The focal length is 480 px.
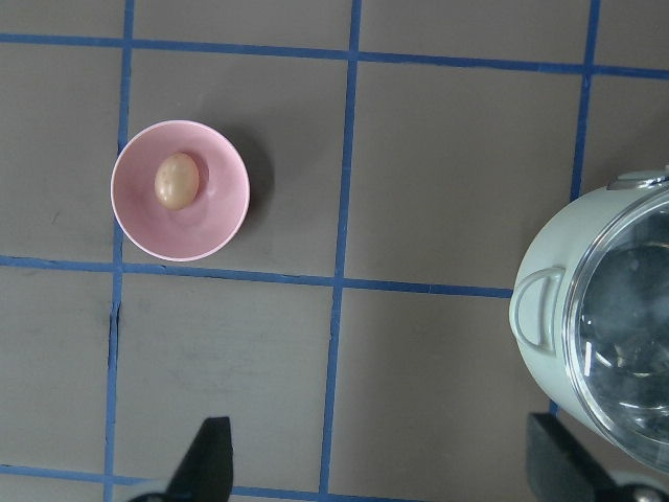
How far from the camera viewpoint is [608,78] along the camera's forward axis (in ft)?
1.642

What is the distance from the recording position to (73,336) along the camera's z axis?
53.3 cm

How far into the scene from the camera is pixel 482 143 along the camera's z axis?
50.8 cm

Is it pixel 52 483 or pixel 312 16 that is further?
pixel 52 483

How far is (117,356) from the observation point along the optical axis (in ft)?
1.747

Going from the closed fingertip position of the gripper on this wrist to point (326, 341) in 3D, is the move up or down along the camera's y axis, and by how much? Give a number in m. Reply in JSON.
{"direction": "down", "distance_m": 0.040}

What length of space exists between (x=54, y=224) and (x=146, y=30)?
0.232 m

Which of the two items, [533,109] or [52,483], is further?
[52,483]

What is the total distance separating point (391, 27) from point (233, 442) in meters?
0.477

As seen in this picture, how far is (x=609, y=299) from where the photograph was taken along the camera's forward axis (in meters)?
0.456

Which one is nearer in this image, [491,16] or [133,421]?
[491,16]

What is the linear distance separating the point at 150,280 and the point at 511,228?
15.47 inches

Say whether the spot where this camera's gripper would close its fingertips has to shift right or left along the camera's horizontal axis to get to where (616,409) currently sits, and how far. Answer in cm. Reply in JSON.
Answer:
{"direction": "right", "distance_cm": 21.9}

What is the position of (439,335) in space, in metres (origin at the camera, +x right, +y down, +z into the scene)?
(0.108, 0.091, 0.519)

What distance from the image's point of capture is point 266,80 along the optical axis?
51.3 centimetres

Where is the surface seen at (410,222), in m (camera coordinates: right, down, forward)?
(0.076, -0.030, 0.514)

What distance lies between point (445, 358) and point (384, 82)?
301 millimetres

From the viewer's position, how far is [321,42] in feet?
1.670

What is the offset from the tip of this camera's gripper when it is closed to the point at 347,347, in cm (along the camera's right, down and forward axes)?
(-0.3, 4.7, 36.2)

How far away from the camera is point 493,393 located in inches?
20.45

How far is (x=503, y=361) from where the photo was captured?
518mm

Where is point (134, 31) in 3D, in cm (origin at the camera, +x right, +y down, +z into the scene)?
(-21.9, -23.3, 51.5)

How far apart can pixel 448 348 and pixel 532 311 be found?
12.5 cm

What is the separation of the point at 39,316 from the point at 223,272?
0.695ft

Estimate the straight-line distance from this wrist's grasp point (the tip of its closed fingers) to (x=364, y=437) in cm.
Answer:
39.4
